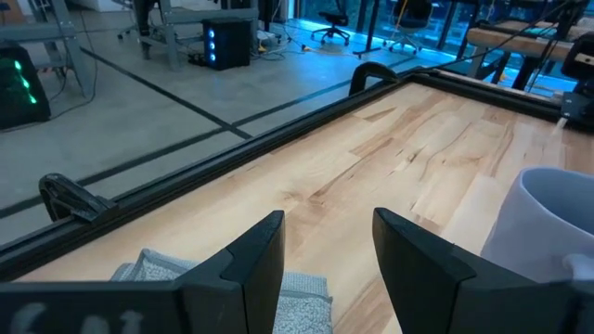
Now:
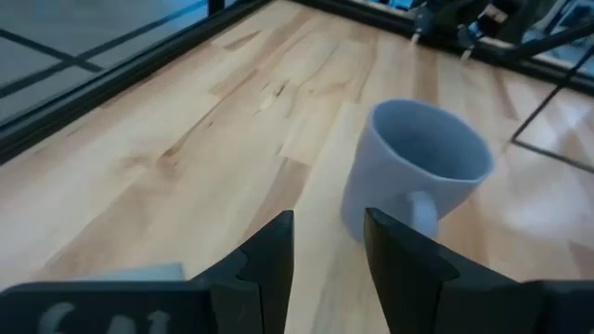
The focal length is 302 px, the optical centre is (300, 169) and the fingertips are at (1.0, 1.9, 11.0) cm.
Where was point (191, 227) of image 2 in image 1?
[333, 254]
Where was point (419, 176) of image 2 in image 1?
[579, 237]
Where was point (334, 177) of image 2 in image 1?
[467, 241]
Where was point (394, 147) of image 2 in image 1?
[547, 207]
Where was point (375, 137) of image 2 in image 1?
[525, 194]
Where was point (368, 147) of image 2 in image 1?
[514, 204]
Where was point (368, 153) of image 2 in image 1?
[514, 211]
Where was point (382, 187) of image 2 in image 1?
[530, 248]
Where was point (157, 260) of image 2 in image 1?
[305, 272]
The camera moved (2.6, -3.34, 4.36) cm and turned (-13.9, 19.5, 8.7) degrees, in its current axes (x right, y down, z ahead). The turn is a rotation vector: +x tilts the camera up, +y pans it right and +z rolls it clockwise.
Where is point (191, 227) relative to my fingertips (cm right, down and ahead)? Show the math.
Match in image 1: (333, 254)
Lens distortion: small
Without the rotation = (333, 254) rotated by (13.9, -19.5, -8.7) degrees = (236, 181)
Shift in y = 181 - 227 = -46 px
Pixels from centre = 181 - 169 = 12 px
Depth = (focal length * move down - pixels from centre * move ahead) / shift = (302 * (-3.34) - 12 * 4.36) / (-46) = (-1008.68 - 52.32) / (-46) = -1061 / (-46) = 23.1 cm
Right of the camera = (x - centre x) * depth / focal length = (191 - 300) * 23.1 / 302 = -8.3 cm
Down from the camera = (y - centre y) * depth / focal length = (227 - 169) * 23.1 / 302 = 4.4 cm
Offset = (right, down, depth) - fingertips = (-8.3, 4.4, 23.1) - (1.0, 1.9, 11.0) = (-9.3, 2.5, 12.1) cm
Between the fingers? no
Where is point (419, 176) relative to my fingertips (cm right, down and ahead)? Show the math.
Match in image 1: (579, 237)
Lens distortion: small
Without the rotation = (579, 237) rotated by (13.9, -19.5, -8.7) degrees = (429, 129)
Shift in y = 129 - 176 = -47 px
Pixels from centre = 129 - 169 = -40 px
Depth = (focal length * move down - pixels from centre * move ahead) / shift = (302 * (-3.34) - (-40) * 4.36) / (-47) = (-1008.68 - (-174.4)) / (-47) = -834.28 / (-47) = 17.8 cm
Right of the camera = (x - centre x) * depth / focal length = (419 - 300) * 17.8 / 302 = 7.0 cm
Down from the camera = (y - centre y) * depth / focal length = (176 - 169) * 17.8 / 302 = 0.4 cm
Offset = (right, down, depth) - fingertips = (7.0, 0.4, 17.8) - (1.0, 1.9, 11.0) = (6.0, -1.5, 6.8) cm
Between the fingers? no
